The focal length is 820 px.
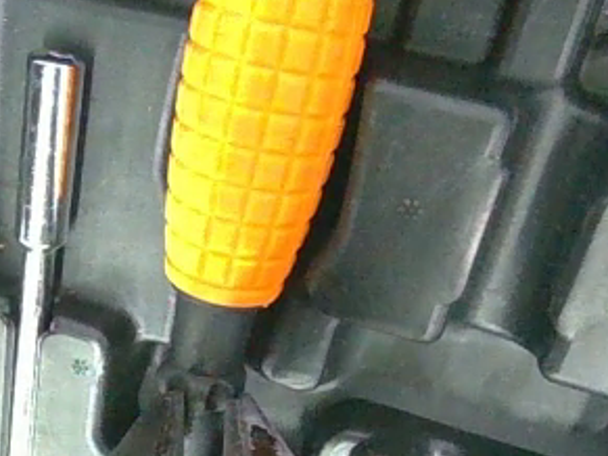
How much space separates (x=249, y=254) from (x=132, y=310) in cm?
3.5

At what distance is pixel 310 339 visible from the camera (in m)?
0.149

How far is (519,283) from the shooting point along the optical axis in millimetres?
130

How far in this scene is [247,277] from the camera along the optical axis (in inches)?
5.28

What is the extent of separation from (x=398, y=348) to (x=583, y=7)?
6.3 cm

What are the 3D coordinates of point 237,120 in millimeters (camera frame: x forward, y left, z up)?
(123, 10, 16)

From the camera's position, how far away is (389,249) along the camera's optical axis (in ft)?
0.427

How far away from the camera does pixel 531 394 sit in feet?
0.483

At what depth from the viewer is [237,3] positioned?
0.394 feet

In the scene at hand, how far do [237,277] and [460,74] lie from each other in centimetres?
4.6

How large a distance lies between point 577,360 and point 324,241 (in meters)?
0.043

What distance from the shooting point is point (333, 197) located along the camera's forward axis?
0.452 feet

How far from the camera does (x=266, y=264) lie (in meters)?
0.134

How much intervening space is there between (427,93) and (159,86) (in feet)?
0.151

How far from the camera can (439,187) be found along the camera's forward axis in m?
0.126

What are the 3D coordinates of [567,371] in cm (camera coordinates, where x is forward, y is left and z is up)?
(12.9, -4.0, -2.2)

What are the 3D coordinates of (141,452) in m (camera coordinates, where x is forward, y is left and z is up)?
(0.106, 0.022, -0.030)

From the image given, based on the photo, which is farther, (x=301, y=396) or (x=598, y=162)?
(x=301, y=396)

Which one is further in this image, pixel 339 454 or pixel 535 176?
pixel 339 454

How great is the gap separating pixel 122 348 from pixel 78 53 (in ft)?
0.179

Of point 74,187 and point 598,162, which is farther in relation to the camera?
point 74,187
